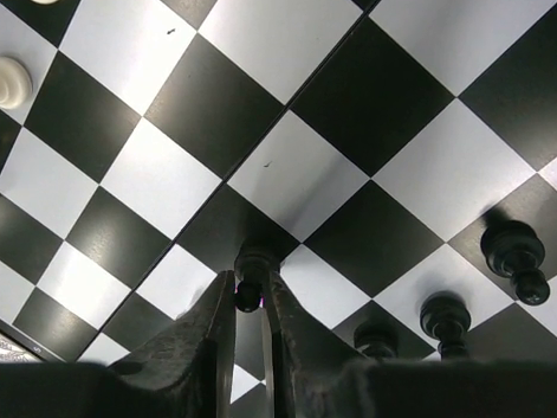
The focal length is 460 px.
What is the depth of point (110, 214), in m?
0.164
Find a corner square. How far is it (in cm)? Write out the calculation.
Location: (371, 97)
Edges: (332, 143), (410, 57)
Size in the image = sqrt((410 - 332)**2 + (143 - 57)**2) = 116 px
Physical size ~ 3.0 cm
Depth = focal length * physical size / size in the image = 460 * 3.0 / 116 = 11.9 cm
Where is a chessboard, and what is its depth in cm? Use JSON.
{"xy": [337, 101], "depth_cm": 12.8}
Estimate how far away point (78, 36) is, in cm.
13.5
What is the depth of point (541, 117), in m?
0.119
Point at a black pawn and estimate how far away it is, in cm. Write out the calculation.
Location: (511, 245)
Edges: (498, 274), (544, 251)
Size in the image = sqrt((544 - 498)**2 + (274 - 251)**2) = 51 px
Physical size ~ 1.4 cm
Depth = focal length * physical size / size in the image = 460 * 1.4 / 51 = 12.6 cm
